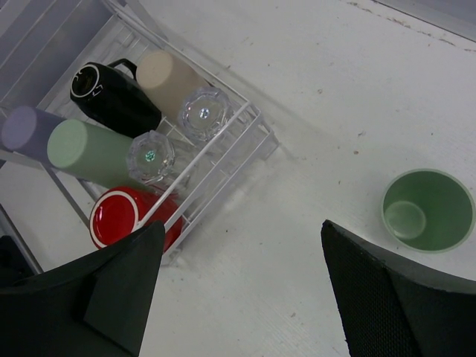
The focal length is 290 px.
The along-axis distance from the fingertips to the red cup at (117, 211) works out to 0.113 m.
With respect to the fingers, the red cup at (117, 211) is located on the left.
The along-axis distance from the fingertips to the green cup at (428, 210) works out to 0.110 m.
In the left-right direction, the green cup at (428, 210) is displaced from the claw by 0.217 m right.
